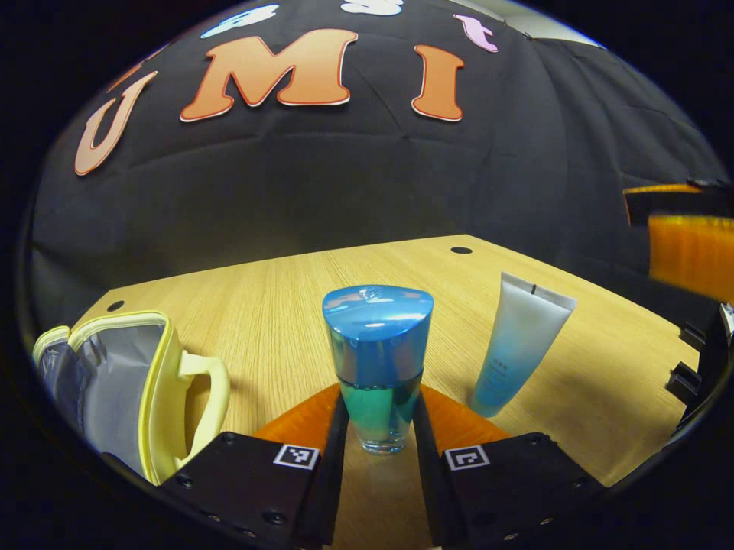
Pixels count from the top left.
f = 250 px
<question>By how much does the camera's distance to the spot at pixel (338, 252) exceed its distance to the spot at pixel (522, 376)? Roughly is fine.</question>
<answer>50 centimeters, approximately.</answer>
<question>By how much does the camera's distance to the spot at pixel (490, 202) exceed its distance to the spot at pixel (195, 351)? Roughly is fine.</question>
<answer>44 centimeters, approximately.</answer>
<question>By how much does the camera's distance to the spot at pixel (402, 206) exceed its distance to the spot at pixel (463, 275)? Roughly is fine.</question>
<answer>16 centimeters, approximately.</answer>
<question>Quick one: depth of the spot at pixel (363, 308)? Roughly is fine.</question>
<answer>About 9 centimeters from the camera.</answer>
